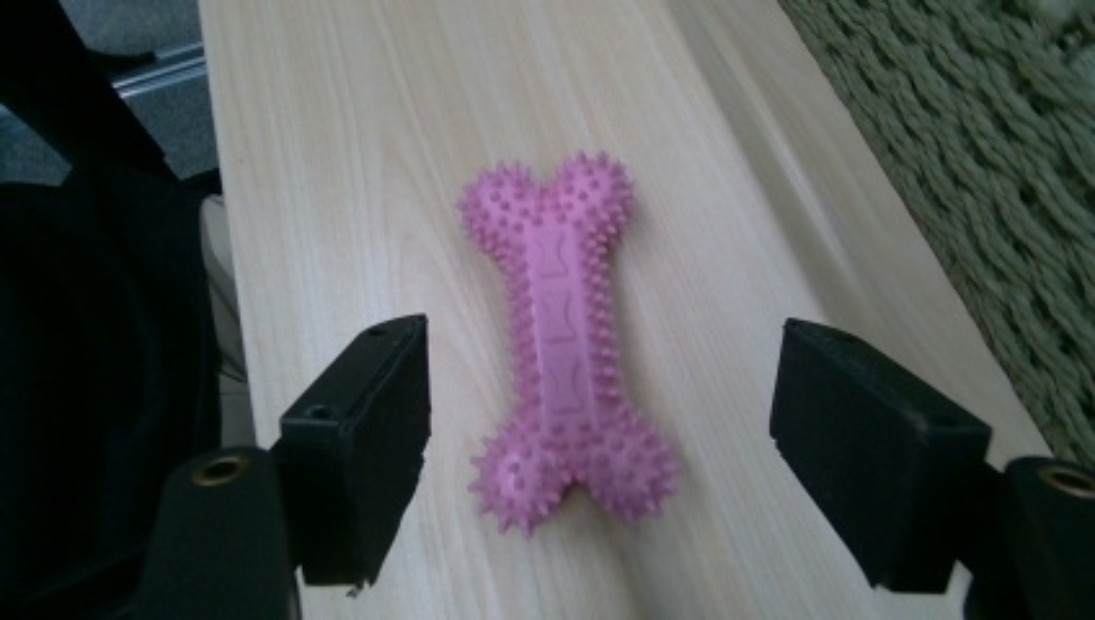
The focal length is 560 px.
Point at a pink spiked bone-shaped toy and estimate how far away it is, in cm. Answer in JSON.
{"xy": [577, 437], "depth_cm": 15.4}
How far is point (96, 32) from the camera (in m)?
1.156
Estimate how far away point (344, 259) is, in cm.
21.1
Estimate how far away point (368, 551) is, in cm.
7.3
